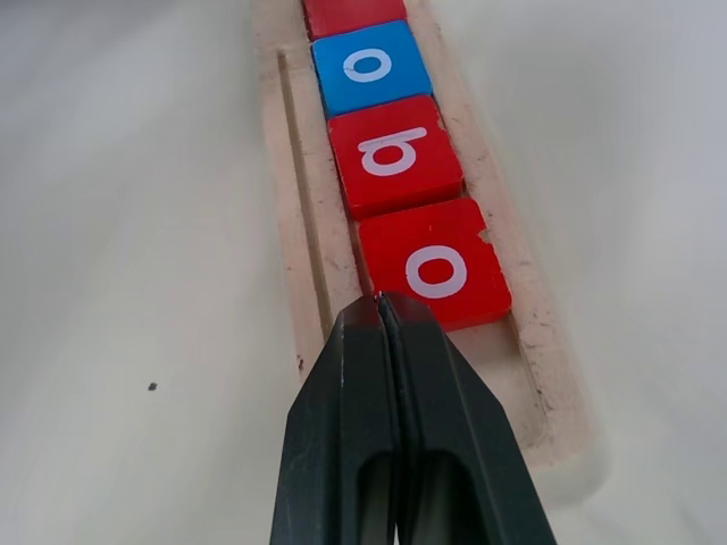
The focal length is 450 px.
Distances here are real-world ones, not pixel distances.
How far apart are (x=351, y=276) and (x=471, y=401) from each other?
55 millimetres

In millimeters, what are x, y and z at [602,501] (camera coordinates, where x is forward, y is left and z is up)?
(97, -54, -50)

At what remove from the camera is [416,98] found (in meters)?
0.128

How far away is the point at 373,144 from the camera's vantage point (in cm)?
12.3

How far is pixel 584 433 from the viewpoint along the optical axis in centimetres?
9.7

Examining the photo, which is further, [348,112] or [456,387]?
[348,112]

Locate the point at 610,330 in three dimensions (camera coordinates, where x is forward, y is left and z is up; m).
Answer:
(0.114, -0.065, -0.015)

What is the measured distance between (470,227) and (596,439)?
0.057 metres

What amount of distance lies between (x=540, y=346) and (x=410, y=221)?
0.043 meters

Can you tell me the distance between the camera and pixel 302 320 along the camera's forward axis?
109 millimetres

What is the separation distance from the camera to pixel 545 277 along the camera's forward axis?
4.75 inches

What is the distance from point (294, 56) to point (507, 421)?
132 millimetres

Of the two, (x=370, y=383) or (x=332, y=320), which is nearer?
(x=370, y=383)

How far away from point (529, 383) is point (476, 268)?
1.13 inches

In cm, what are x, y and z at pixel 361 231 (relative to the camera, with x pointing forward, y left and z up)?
(11.3, -0.1, 1.0)

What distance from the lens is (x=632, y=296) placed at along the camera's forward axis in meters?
0.117

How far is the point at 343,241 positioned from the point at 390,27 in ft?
0.247

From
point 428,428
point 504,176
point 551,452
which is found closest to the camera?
point 428,428

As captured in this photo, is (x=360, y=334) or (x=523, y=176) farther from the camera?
(x=523, y=176)

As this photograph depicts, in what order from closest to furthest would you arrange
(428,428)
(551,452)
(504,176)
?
1. (428,428)
2. (551,452)
3. (504,176)

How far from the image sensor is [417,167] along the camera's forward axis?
0.389 ft

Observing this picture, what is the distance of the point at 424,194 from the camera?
0.116 metres

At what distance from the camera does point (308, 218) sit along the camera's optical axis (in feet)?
0.402
